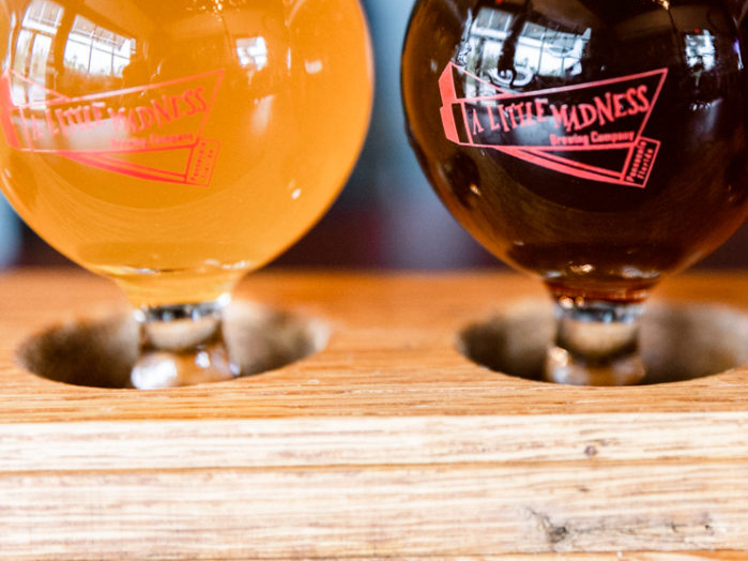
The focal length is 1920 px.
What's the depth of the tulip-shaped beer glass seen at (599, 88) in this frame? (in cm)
It's roughly 29.3cm from the lens.
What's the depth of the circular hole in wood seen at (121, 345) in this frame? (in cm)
It's roughly 35.3cm from the lens.
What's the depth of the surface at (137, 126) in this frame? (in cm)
It's roughly 30.0cm from the lens.
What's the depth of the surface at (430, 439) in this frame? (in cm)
It's roughly 29.7cm from the lens.
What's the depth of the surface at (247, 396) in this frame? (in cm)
It's roughly 30.9cm from the lens.
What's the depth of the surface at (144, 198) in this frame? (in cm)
It's roughly 30.5cm from the lens.
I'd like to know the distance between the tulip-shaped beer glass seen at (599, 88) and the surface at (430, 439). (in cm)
They're about 6.0cm apart.
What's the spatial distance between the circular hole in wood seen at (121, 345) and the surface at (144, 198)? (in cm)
Best guess: 5.7cm.
